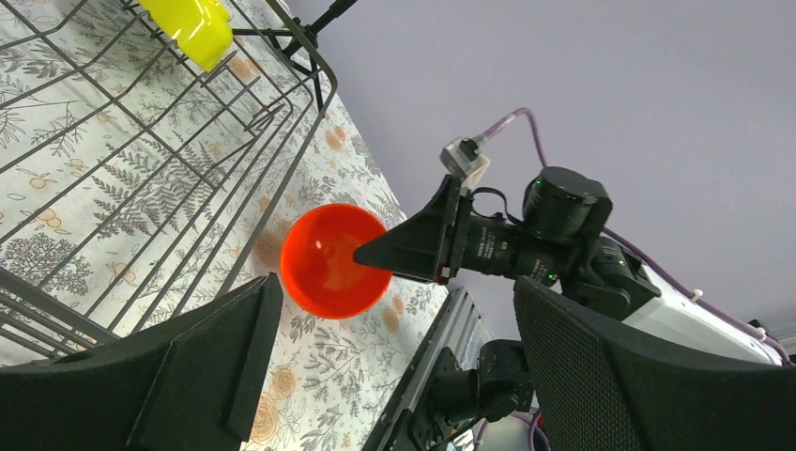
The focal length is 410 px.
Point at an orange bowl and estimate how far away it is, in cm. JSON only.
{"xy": [335, 287], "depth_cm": 40.8}
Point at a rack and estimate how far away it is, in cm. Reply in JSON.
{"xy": [153, 146], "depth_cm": 37.3}
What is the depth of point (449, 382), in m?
0.56
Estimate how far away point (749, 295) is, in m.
0.70
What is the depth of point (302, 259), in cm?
39.9
